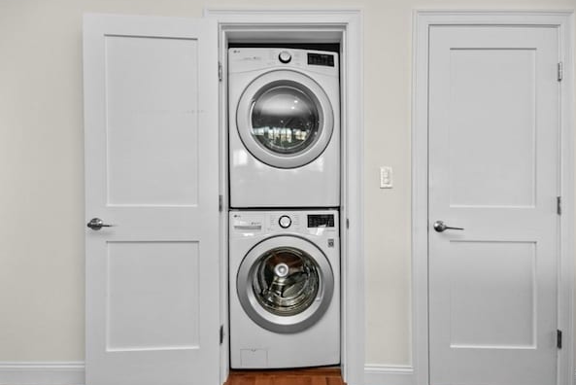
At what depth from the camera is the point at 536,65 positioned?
77.6 inches

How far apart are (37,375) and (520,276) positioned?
2.64 m

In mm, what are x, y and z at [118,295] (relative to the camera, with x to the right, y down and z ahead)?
(-866, 525, 1877)

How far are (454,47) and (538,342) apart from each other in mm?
1619

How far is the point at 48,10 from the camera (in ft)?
6.40

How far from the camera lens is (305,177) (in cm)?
217

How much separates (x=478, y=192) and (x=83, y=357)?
230 cm

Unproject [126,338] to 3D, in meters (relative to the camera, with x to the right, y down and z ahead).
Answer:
(-0.83, 0.75, 1.88)

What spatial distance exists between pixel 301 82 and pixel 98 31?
109 cm

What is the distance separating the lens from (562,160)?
197cm

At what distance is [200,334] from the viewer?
190cm

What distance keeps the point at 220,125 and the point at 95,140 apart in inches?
24.8

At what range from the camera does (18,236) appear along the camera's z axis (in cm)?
197

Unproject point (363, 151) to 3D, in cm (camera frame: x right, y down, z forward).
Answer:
(40, -22, 199)

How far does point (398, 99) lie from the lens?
6.55 feet

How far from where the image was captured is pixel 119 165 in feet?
6.11

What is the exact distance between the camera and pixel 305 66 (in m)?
2.17

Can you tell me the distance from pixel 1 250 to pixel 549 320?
2951mm
